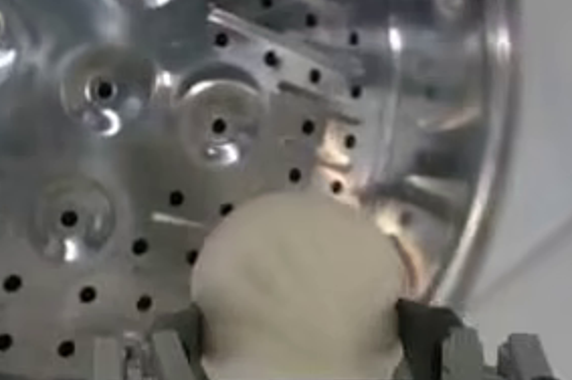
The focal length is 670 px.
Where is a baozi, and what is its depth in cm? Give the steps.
Position in the image: (296, 286)
Edge pixels: (190, 287), (407, 283)
Size in the image = sqrt((407 - 190)^2 + (287 - 283)^2) = 217 px
Real size: about 7.5 cm
Distance from the camera = focal length * real size / size in the image = 670 * 7.5 / 217 = 23.2 cm
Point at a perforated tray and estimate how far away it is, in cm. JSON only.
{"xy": [9, 87], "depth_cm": 23.9}
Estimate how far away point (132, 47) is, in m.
0.26
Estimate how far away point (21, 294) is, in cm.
25.1
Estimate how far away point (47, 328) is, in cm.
25.7
